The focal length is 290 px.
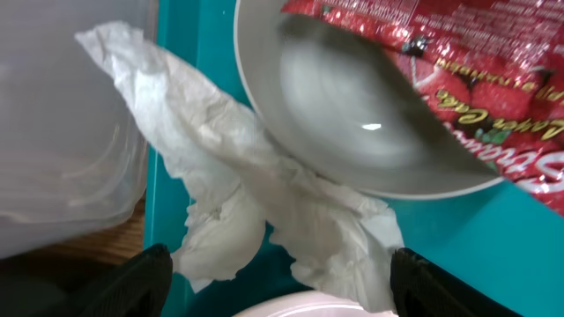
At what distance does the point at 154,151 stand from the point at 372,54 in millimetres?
119

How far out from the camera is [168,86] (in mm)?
85

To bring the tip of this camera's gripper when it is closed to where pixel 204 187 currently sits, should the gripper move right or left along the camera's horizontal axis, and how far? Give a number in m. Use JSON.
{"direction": "left", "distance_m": 0.027}

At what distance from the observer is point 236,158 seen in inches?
3.86

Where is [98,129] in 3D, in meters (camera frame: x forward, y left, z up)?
(0.159, 0.103, 0.017)

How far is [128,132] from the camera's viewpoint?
0.16 metres

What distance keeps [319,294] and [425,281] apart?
0.177 feet

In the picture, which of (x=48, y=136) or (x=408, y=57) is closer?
(x=408, y=57)

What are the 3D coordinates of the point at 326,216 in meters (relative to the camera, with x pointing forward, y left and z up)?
(0.098, -0.015, -0.019)

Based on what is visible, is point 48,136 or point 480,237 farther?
point 48,136

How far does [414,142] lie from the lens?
0.14m

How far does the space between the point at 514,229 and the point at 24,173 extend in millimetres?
259

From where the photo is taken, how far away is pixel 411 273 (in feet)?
0.27

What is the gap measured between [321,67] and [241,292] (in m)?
0.12

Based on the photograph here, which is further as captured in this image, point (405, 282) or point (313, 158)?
point (313, 158)

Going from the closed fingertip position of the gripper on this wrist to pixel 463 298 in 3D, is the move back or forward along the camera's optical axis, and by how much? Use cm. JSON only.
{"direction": "back", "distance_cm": 3.3}

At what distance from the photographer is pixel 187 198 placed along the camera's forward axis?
0.499 feet

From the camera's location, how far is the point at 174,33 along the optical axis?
147 mm

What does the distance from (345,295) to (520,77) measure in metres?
0.09

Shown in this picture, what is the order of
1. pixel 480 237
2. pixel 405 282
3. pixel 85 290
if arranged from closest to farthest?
pixel 85 290
pixel 405 282
pixel 480 237

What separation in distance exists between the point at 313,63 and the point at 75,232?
0.16 metres

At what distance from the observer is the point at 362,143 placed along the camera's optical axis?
14.0cm

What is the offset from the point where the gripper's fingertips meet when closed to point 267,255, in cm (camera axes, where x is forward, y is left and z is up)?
(4.8, 0.7, -1.5)

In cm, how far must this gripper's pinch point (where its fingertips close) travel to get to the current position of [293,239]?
1.2

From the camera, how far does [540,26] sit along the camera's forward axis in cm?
8.4

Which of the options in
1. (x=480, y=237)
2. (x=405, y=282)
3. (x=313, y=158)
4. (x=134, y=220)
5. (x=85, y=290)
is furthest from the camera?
(x=134, y=220)

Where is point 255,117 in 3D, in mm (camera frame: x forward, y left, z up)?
(102, 10, 15)
